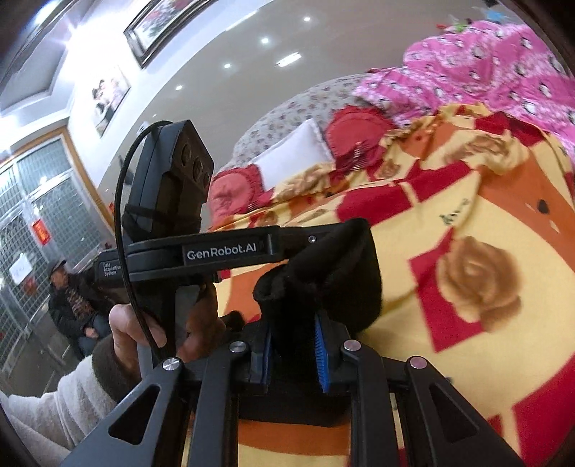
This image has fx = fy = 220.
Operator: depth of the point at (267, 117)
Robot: About 979 millimetres.
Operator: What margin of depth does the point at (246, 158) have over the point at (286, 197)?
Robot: About 224 millimetres.
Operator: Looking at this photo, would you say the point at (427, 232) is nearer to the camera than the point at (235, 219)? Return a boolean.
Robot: True
